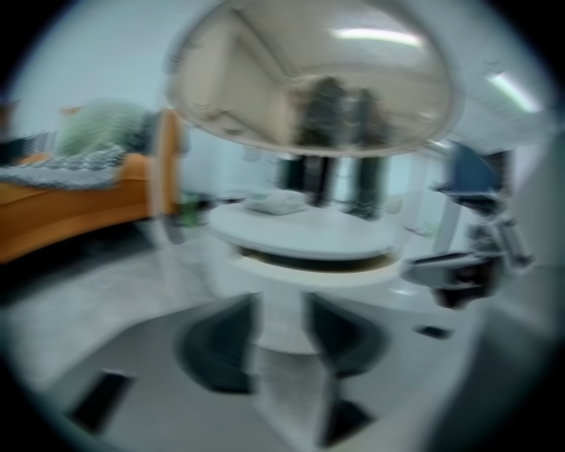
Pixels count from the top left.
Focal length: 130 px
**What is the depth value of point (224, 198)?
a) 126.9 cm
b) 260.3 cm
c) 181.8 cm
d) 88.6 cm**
d

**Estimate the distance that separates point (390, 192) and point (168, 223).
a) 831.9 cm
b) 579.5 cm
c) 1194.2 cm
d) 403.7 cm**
b

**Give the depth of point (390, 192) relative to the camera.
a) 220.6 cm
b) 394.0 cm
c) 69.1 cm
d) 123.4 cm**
b

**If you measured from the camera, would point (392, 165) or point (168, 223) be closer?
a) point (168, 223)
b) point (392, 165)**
a

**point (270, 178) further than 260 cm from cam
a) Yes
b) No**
b

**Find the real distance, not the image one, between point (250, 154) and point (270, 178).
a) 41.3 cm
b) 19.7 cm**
a

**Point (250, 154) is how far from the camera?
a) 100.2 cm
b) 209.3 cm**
a

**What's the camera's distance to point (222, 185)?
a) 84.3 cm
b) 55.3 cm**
a

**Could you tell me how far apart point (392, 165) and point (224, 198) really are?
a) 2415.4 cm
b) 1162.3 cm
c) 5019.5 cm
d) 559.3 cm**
d

